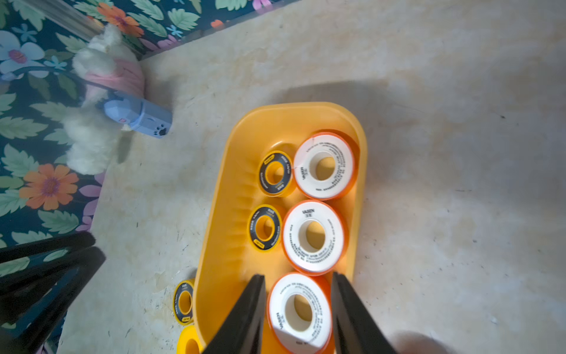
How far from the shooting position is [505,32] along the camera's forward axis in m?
0.19

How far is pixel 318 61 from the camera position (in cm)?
27.8

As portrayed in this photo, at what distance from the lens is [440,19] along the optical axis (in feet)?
0.71

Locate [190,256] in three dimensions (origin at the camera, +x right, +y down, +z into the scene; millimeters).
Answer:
(-161, 126, 320)

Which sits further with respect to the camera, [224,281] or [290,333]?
[224,281]

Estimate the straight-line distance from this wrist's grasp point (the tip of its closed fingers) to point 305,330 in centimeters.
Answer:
13.6

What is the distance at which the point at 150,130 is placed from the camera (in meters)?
0.39

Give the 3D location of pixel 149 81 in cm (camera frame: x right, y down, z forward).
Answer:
(-35.6, -21.7, 50.0)

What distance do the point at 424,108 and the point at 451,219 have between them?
4.16 inches

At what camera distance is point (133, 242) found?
1.307 feet

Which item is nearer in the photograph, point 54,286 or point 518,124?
point 54,286

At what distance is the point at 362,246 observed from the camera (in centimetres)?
20.8

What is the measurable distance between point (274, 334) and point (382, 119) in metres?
0.24

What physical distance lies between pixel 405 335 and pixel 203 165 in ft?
1.11

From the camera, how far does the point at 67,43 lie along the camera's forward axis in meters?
0.47

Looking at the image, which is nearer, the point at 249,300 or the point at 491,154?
the point at 249,300

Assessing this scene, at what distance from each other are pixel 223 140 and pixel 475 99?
12.75 inches

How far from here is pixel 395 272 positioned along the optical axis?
19.1 centimetres

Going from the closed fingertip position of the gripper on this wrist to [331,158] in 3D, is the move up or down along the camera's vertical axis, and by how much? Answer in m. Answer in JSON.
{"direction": "up", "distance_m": 0.066}

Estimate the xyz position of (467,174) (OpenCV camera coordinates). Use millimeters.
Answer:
(162, 1, 180)

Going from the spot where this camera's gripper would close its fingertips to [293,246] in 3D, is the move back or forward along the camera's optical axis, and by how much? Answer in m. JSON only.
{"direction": "forward", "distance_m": 0.118}

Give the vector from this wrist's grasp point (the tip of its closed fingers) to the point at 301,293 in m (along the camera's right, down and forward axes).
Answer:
(0.011, 0.063, 0.105)

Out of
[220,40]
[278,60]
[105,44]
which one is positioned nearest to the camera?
[278,60]

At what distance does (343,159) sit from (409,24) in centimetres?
17.1

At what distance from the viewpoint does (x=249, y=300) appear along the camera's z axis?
7.5 centimetres

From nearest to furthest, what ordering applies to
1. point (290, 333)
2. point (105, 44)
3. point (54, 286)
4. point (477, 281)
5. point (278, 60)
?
point (54, 286)
point (477, 281)
point (290, 333)
point (278, 60)
point (105, 44)

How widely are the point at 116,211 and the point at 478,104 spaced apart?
647 mm
